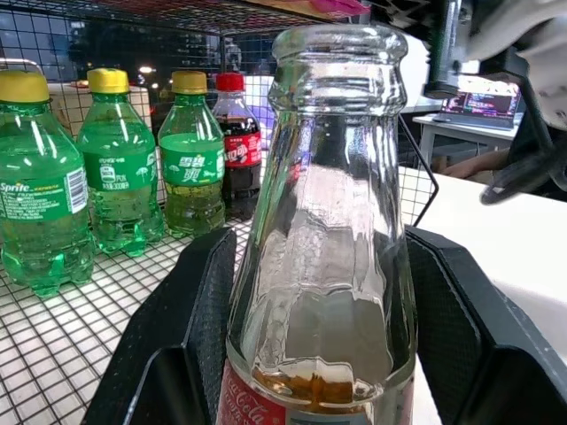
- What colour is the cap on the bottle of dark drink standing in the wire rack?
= Red
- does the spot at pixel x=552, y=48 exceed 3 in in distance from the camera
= Yes.
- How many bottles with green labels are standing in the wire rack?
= Three
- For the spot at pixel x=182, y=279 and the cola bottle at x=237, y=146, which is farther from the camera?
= cola bottle at x=237, y=146
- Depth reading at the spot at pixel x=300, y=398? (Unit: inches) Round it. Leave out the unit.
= 3
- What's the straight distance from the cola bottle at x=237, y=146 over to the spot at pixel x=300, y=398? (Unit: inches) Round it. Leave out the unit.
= 13
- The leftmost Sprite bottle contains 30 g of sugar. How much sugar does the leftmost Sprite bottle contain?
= 30 g
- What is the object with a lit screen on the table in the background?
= It is a laptop.
